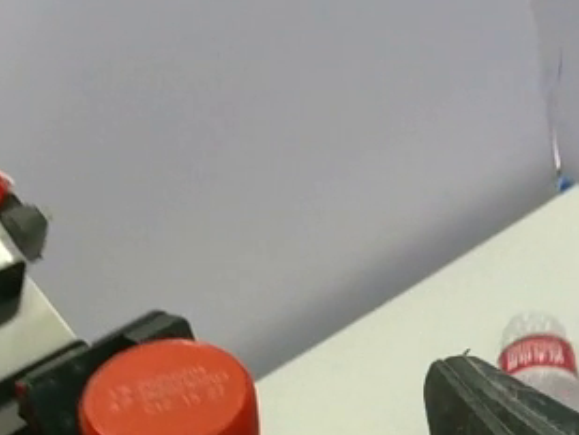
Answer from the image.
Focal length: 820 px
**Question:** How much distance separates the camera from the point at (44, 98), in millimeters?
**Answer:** 760 mm

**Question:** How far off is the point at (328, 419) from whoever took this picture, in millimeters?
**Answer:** 850 mm

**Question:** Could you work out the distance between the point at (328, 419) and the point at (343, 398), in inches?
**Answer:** 1.2 in

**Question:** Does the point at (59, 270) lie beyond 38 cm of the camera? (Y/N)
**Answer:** Y

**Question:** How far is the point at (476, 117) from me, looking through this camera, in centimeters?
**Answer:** 102.6 cm

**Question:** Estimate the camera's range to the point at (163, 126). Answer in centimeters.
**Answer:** 82.8 cm

